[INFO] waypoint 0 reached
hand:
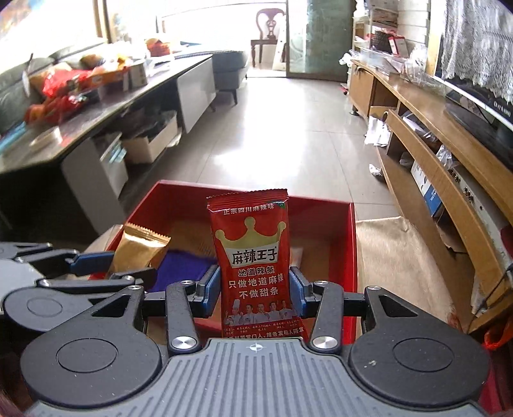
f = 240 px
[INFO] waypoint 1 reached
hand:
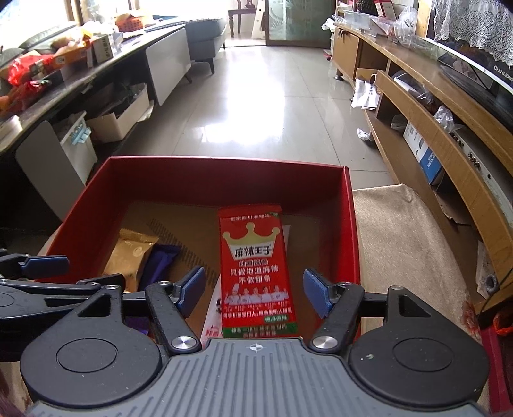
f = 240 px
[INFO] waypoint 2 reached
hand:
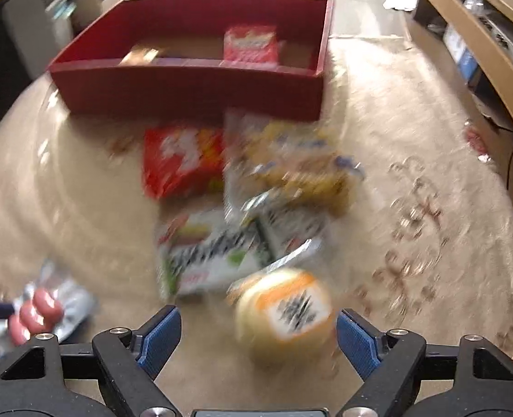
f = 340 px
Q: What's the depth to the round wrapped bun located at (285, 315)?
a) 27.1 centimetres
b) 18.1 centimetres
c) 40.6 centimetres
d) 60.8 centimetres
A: b
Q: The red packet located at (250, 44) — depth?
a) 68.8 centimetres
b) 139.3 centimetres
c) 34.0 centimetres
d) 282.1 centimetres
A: c
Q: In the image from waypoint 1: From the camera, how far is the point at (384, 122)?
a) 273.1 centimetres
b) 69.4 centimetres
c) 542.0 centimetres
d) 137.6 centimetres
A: b
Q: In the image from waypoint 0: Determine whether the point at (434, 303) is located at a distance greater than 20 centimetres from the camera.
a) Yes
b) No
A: a
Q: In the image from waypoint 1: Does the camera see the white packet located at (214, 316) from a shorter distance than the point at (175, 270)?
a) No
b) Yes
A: b
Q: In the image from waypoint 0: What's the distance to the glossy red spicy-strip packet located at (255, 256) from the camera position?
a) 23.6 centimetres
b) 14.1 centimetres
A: b
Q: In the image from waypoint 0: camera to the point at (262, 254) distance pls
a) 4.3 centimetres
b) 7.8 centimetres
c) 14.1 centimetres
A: c
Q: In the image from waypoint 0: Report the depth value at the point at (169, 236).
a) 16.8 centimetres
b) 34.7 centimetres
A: b
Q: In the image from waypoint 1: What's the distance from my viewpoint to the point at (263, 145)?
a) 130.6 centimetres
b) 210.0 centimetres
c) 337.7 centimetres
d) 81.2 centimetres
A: d
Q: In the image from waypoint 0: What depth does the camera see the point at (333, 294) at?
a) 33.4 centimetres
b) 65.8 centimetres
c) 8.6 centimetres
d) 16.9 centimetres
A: c
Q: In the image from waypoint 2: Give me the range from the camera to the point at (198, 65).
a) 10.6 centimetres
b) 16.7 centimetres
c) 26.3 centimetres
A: c
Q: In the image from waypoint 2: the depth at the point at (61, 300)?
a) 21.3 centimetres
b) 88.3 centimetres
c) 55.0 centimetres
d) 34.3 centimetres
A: a
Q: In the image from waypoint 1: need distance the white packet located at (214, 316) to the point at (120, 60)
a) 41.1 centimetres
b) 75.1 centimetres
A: b
